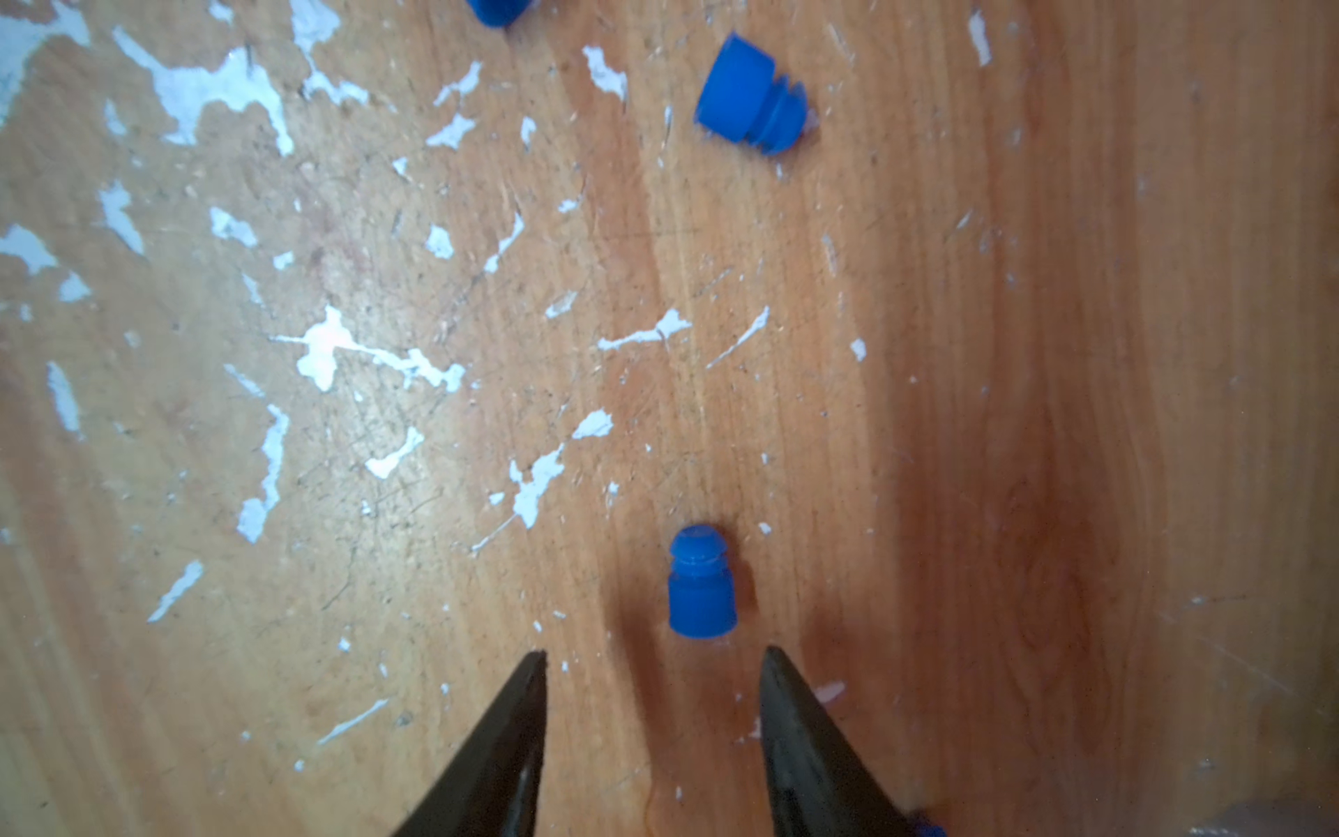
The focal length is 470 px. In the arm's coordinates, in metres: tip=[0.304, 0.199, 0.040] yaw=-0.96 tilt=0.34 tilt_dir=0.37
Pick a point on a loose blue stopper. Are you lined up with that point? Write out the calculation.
Loose blue stopper: pixel (701, 583)
Spot straight below the gripper: (649, 602)
Gap right in the picture: about 0.011 m
Gap up in the picture: about 0.011 m
Picture right, in the arm's axes = (cos(yaw), sin(yaw)) = (cos(-0.96), sin(-0.96)) = (0.574, -0.819)
Picture up, in the arm's axes = (-sin(yaw), cos(yaw)) = (0.819, 0.574)
Move = gap right * picture right + gap up * picture up = 0.011 * (0.574, -0.819) + 0.011 * (0.819, 0.574) = (0.015, -0.003) m
New position = tip + move = (0.304, 0.199) + (0.015, -0.003) = (0.319, 0.196) m
Distance to move = sqrt(0.015^2 + (-0.003)^2) = 0.015 m
Lined up (within 0.02 m)? 0.015 < 0.02, so yes
